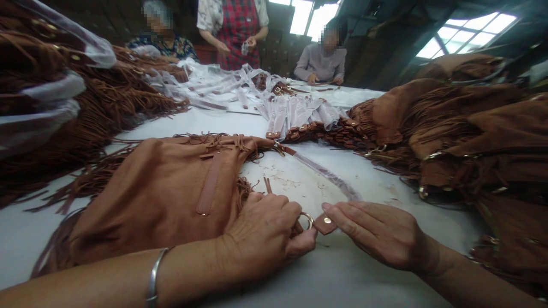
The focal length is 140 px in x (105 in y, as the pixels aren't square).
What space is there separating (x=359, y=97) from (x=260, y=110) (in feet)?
2.62

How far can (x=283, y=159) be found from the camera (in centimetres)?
37.3

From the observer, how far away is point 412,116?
406mm

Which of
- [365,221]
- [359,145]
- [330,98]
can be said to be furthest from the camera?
[330,98]

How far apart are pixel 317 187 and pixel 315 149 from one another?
182 mm

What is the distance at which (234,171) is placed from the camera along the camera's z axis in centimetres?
26.5

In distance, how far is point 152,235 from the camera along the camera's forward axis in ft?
0.57

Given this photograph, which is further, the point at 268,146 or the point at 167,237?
the point at 268,146

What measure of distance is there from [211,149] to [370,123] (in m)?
0.50

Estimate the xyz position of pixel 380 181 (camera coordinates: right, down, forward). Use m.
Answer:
(0.295, 0.095, 0.354)

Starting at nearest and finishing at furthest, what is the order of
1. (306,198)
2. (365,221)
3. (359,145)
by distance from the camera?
(365,221)
(306,198)
(359,145)

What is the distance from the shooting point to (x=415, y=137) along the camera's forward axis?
35.7 cm

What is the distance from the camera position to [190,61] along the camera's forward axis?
2.865 ft

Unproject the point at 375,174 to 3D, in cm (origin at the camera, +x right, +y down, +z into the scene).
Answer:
(29.7, 7.3, 37.3)

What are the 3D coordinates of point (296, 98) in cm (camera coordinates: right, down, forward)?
(12.4, -32.6, 59.2)

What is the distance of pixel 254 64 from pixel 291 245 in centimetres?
176.6

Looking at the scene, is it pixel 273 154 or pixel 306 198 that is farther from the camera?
pixel 273 154

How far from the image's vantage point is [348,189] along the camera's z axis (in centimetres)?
22.8

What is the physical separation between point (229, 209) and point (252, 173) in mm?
119

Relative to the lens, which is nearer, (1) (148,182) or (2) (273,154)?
(1) (148,182)

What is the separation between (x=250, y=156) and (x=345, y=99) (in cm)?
92.6

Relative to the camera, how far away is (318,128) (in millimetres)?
433

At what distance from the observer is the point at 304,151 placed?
1.380 ft
